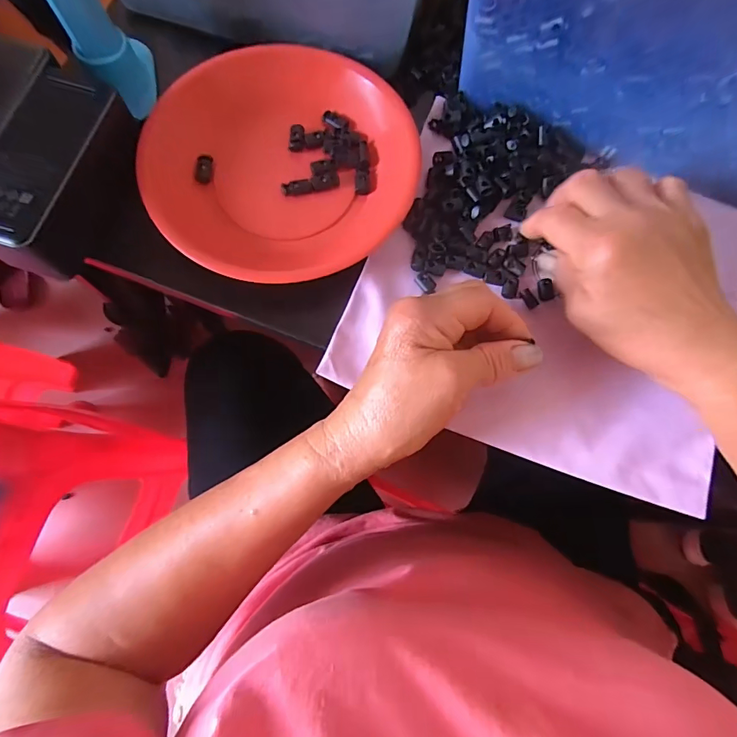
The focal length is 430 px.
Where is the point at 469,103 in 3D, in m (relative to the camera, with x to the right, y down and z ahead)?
(0.078, -0.206, 0.334)

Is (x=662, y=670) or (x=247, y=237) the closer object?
(x=662, y=670)

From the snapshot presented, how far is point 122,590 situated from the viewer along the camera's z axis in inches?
9.64

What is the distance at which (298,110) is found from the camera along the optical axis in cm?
33.4

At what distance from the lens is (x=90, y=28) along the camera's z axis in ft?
0.949

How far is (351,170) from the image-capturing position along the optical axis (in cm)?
32.4

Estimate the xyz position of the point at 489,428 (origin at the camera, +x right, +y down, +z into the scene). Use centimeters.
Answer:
(8.0, 4.0, 28.5)

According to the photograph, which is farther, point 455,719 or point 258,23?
point 258,23

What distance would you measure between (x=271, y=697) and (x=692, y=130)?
1.345 ft

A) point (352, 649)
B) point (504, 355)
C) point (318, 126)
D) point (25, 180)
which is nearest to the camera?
point (352, 649)

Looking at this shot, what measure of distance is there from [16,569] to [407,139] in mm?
694

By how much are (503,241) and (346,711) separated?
29.4 centimetres

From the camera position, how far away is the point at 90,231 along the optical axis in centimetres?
30.3

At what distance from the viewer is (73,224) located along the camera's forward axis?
288mm

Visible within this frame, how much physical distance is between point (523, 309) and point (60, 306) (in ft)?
4.022

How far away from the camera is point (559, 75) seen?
286 millimetres

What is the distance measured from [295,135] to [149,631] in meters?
0.344

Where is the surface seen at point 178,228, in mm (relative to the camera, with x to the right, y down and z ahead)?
(-129, -95, 292)

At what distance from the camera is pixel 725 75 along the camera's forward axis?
250 mm

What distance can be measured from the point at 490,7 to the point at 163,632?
16.69 inches

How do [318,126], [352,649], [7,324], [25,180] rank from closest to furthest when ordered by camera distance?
[352,649] < [25,180] < [318,126] < [7,324]

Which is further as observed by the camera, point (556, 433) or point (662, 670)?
point (556, 433)

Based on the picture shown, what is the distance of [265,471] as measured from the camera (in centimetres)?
24.7
